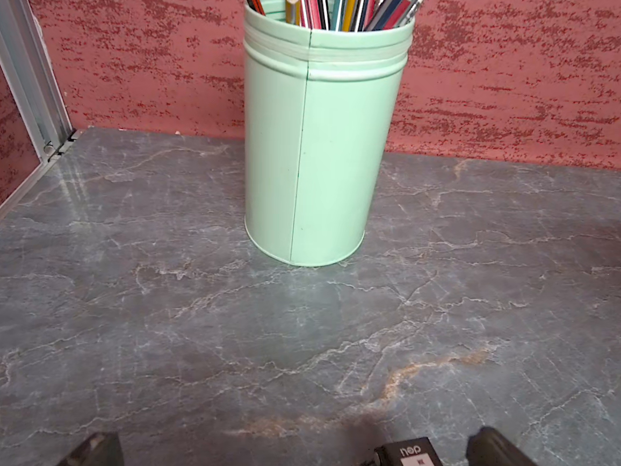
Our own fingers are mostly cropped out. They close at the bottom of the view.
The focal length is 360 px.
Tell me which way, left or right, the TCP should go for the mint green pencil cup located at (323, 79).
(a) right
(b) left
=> (a)
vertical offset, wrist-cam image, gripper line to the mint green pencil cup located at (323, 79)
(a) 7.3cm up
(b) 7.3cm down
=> (a)
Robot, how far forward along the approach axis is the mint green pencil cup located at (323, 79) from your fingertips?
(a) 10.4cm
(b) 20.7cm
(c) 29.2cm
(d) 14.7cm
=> (d)
